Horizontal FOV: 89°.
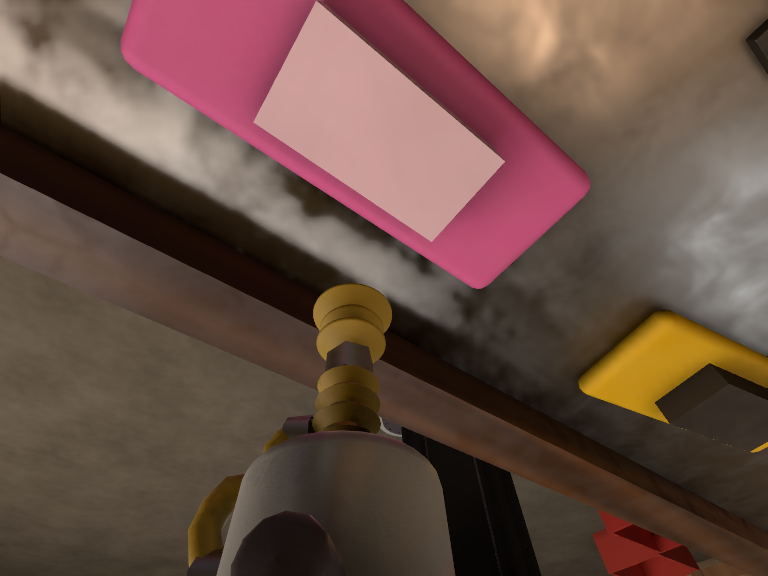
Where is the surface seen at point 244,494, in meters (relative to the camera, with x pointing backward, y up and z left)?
(-0.067, -0.035, 0.024)

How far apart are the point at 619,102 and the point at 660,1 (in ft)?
0.165

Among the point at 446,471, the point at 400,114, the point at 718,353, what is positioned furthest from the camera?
the point at 446,471

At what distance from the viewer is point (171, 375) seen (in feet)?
5.106

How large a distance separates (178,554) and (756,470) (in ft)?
10.267

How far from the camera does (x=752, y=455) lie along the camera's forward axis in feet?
1.611

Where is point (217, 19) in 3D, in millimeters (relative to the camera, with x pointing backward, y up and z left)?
(-192, 131, 82)

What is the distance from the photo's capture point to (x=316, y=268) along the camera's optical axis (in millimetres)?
305

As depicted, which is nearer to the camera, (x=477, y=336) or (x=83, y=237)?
(x=83, y=237)

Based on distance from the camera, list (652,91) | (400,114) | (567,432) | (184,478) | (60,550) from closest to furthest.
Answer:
1. (400,114)
2. (652,91)
3. (567,432)
4. (184,478)
5. (60,550)

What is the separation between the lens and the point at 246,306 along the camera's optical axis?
0.274 meters

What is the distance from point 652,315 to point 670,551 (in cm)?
295.8

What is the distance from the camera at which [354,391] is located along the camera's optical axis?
92 mm

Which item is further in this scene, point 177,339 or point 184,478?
point 184,478

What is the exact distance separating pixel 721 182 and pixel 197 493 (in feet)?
8.223

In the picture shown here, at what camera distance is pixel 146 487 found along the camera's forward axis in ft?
6.730

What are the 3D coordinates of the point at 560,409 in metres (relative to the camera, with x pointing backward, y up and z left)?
(-0.422, -0.131, -0.191)

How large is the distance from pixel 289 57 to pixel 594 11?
0.167 metres

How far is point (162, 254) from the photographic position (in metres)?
0.248

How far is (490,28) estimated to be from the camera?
216 millimetres

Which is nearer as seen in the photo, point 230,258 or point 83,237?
point 83,237

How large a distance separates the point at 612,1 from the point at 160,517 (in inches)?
113.58

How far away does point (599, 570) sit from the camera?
2.976 metres
